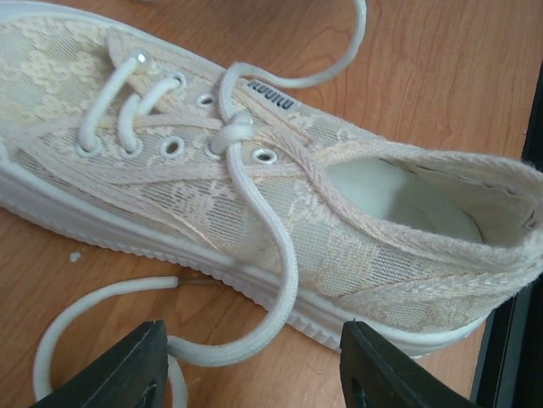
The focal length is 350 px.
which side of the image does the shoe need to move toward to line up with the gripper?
right
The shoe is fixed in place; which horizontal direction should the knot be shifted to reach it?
left
